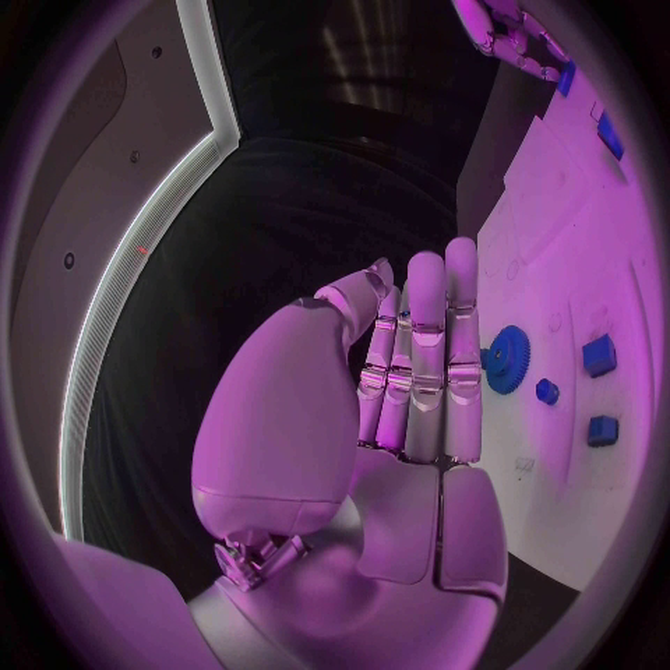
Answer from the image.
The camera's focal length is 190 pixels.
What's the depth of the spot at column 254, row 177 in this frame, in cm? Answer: 91.9 centimetres
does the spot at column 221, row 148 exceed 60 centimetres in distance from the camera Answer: Yes
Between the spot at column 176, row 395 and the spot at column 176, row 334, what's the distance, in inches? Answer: 9.0 inches
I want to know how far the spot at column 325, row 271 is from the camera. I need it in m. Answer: 0.787 metres
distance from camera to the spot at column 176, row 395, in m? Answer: 0.634 metres
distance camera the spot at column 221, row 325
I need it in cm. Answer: 72.3 centimetres
